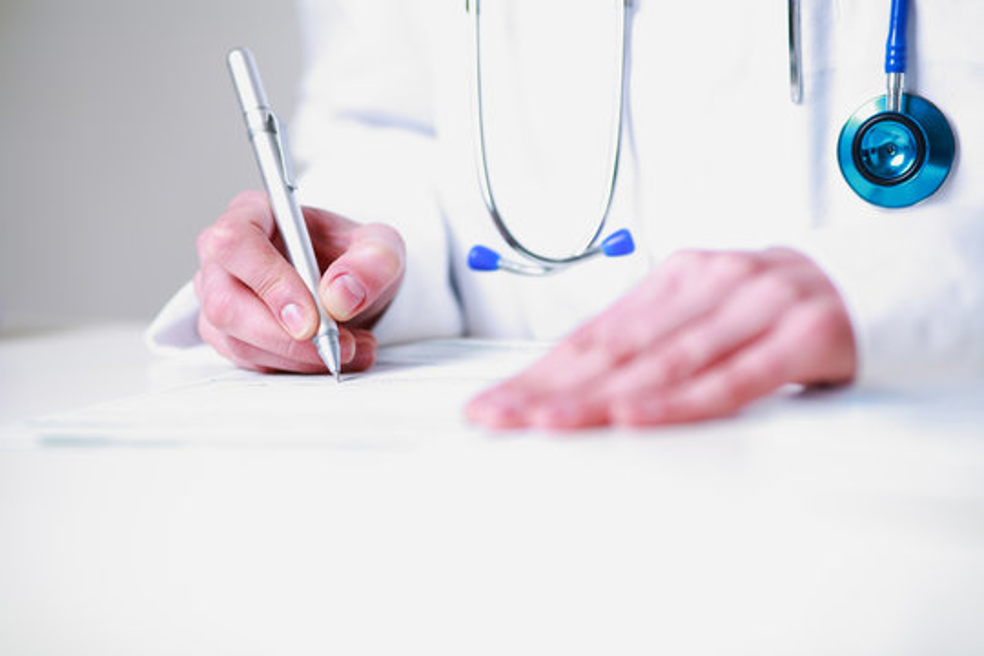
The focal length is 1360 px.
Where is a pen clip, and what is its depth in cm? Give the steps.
Position in the image: (281, 150)
Opposite edges: (272, 112), (292, 190)
Size in the image = sqrt((292 - 272)**2 + (190 - 112)**2) = 81 px
True size ~ 3.2 cm
Depth = focal length * true size / size in the image = 1360 * 3.2 / 81 = 53.7 cm
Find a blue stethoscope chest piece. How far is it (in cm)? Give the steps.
Position in the image: (895, 152)
Opposite edges: (840, 170), (952, 132)
Size in the image = sqrt((952 - 840)**2 + (170 - 132)**2) = 118 px
True size ~ 4.4 cm
Depth = focal length * true size / size in the image = 1360 * 4.4 / 118 = 50.7 cm
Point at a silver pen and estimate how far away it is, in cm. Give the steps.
Position in the image: (283, 194)
Opposite edges: (239, 48), (338, 379)
Size in the image = sqrt((338 - 239)**2 + (379 - 48)**2) = 345 px
True size ~ 13.3 cm
Depth = focal length * true size / size in the image = 1360 * 13.3 / 345 = 52.4 cm
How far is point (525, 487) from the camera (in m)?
0.349
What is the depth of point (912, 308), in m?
0.413
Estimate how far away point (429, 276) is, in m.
0.626
